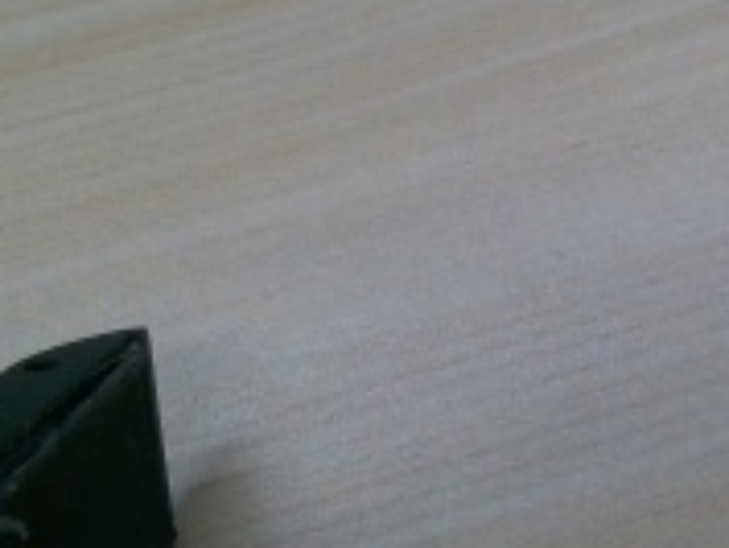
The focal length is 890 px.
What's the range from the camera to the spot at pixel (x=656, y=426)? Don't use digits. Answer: Four inches.
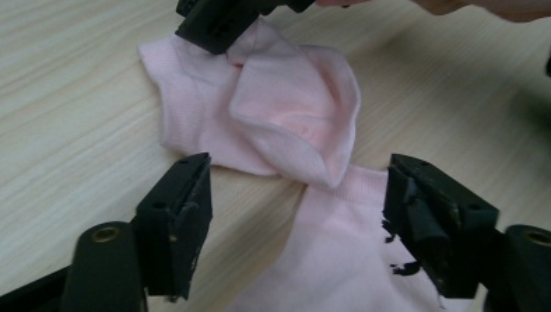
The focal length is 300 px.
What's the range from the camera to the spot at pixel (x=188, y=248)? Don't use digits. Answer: Three inches.
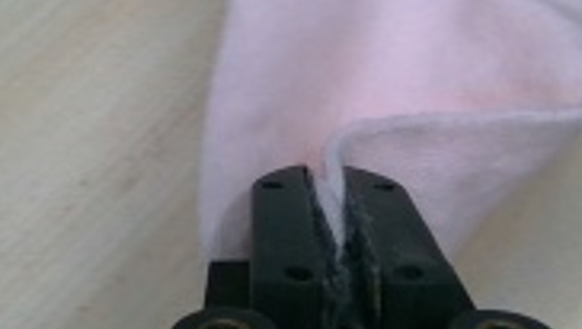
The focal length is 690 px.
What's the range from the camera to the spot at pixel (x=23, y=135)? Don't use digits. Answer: Six inches.
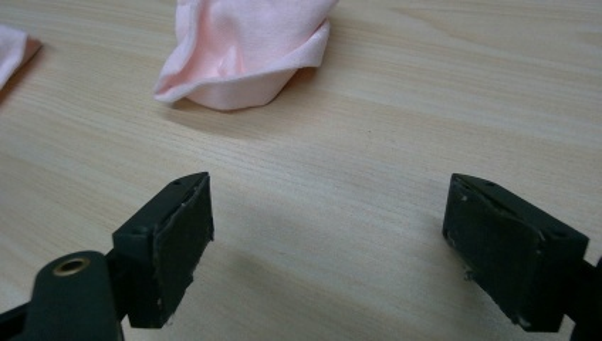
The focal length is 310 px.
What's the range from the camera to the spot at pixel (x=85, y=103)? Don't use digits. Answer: Six inches.
